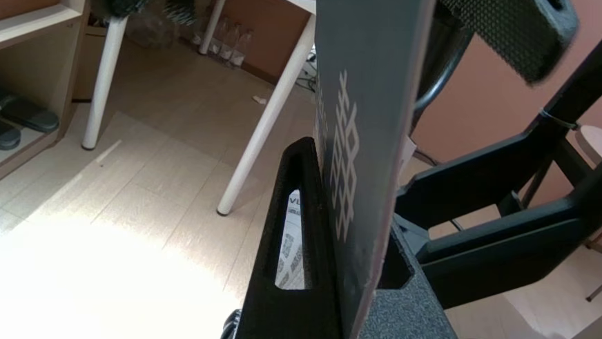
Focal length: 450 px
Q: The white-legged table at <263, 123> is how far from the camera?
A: Approximately 1.23 m.
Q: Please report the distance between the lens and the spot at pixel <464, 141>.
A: Approximately 2.30 m.
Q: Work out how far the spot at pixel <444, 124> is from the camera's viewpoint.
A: Approximately 2.27 m.
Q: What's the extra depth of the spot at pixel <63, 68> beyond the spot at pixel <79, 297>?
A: Approximately 0.20 m.
